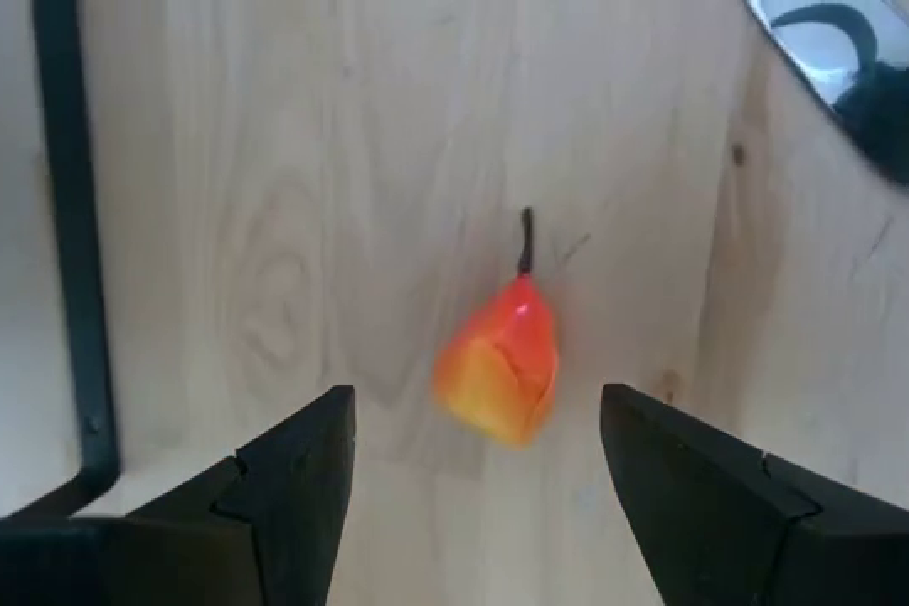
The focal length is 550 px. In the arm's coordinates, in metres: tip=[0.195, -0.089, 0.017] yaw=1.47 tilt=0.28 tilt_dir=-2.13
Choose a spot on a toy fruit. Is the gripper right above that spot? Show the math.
Toy fruit: at (500, 357)
Going straight down, the gripper lands at: (475, 403)
Offset right in the image ≈ 0.005 m
Offset up in the image ≈ 0.010 m
Image right, in the arm's axes = (cos(yaw), sin(yaw)) = (cos(1.47), sin(1.47)) = (0.101, 0.995)
Image up, in the arm's axes = (-sin(yaw), cos(yaw)) = (-0.995, 0.101)
Move = offset right × image right + offset up × image up = 0.005 × (0.101, 0.995) + 0.010 × (-0.995, 0.101) = (-0.009, 0.006) m
New position = tip + move = (0.195, -0.089) + (-0.009, 0.006) = (0.186, -0.083) m
Length of the move = √((-0.009)² + 0.006²) = 0.011 m
Lined up (within 0.02 m)? 0.011 < 0.02, so yes
